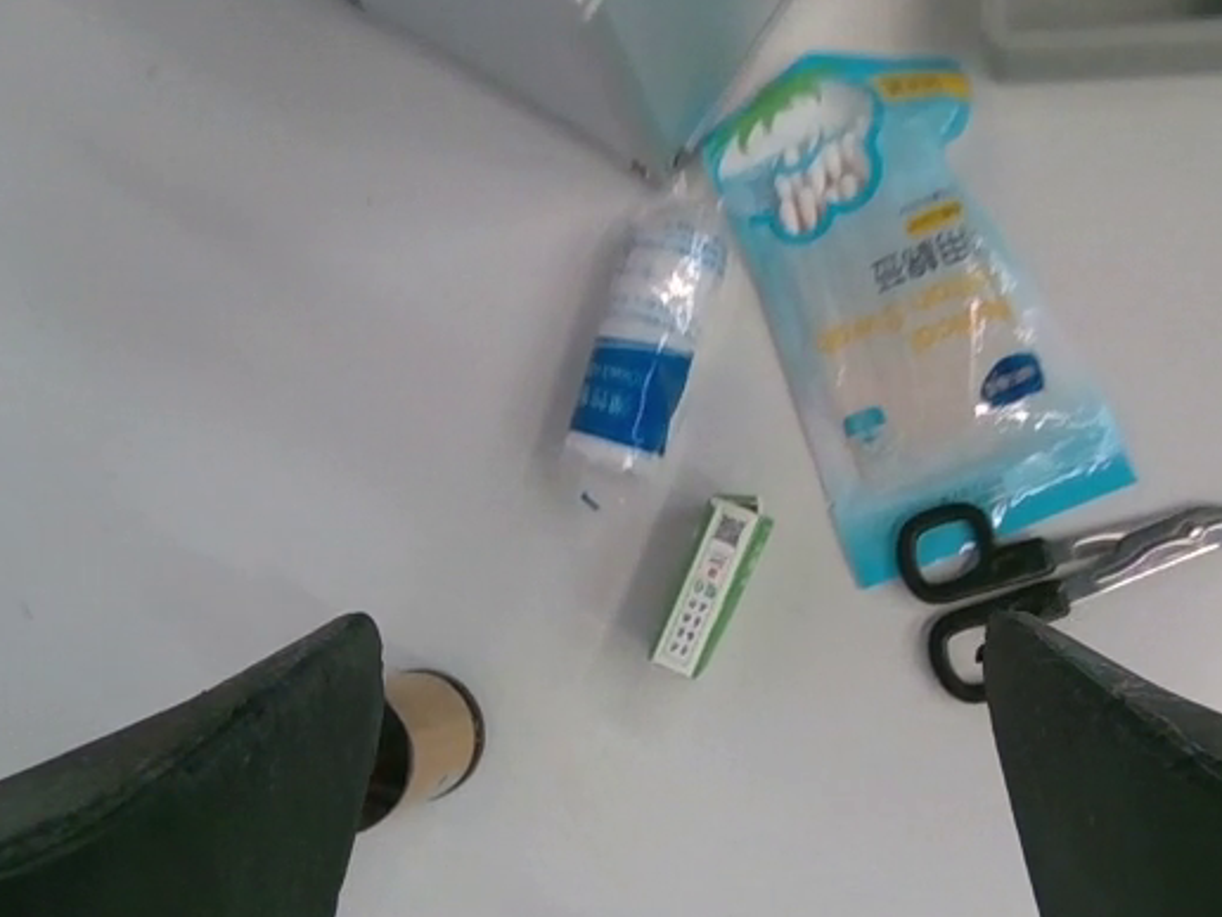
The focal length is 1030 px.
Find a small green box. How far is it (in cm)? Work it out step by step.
Location: (735, 520)
Endpoints: (677, 673), (748, 497)
Size in the image = √((748 − 677)² + (673 − 497)²) = 190 px
True size ≈ 5.8 cm
Depth = focal length × true size ÷ size in the image = 1030 × 5.8 ÷ 190 = 31.4 cm
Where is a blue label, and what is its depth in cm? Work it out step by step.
Location: (635, 377)
Endpoints: (617, 441), (646, 346)
Size in the image = √((646 − 617)² + (441 − 346)²) = 99 px
True size ≈ 3.2 cm
Depth = focal length × true size ÷ size in the image = 1030 × 3.2 ÷ 99 = 33.3 cm
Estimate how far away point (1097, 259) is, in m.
0.336
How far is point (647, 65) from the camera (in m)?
0.297
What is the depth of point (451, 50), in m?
0.372
